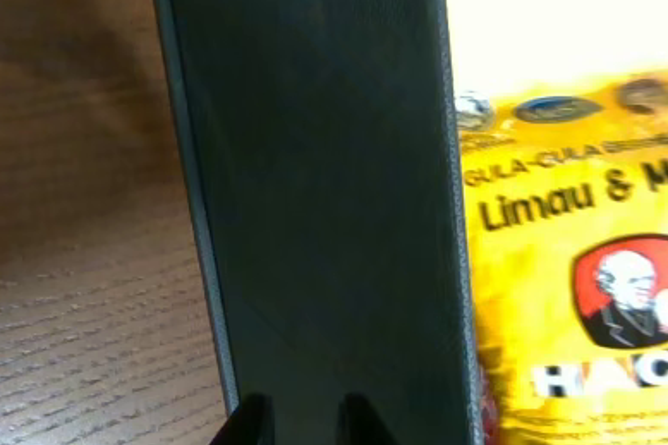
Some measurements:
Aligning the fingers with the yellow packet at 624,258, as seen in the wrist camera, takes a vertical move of 0.016 m up.
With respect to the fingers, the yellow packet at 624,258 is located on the right.
